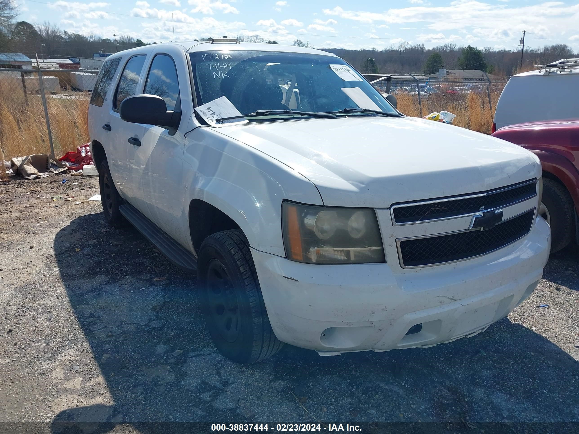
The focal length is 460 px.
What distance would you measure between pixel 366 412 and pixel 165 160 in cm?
208

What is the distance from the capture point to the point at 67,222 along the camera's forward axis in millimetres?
5832

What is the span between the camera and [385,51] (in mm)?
70188

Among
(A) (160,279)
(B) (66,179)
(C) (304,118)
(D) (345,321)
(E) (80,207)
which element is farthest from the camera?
(B) (66,179)

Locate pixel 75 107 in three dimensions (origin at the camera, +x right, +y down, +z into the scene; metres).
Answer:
(-5.17, -2.65, 11.07)

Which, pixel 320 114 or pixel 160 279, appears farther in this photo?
pixel 160 279

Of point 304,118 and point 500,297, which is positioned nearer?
point 500,297

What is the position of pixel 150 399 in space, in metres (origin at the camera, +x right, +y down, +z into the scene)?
(-0.75, 0.99, 2.47)

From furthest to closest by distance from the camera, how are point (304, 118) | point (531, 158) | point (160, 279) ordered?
point (160, 279) → point (304, 118) → point (531, 158)

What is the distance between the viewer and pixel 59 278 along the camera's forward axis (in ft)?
13.5

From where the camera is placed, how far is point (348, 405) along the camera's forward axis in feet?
7.96

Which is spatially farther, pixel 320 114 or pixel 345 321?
pixel 320 114

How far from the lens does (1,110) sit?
9797 millimetres

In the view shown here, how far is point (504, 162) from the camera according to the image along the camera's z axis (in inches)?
95.1

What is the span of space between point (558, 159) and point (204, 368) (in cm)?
346

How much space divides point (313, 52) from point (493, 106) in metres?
12.2

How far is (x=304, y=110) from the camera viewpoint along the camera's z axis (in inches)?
130

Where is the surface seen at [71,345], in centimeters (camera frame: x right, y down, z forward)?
(-144, 85, 302)

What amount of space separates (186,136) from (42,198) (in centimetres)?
518

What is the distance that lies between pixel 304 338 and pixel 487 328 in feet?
5.18

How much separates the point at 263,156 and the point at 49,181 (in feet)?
23.8

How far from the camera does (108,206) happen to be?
5387 mm

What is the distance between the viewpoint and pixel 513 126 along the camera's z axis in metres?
4.69
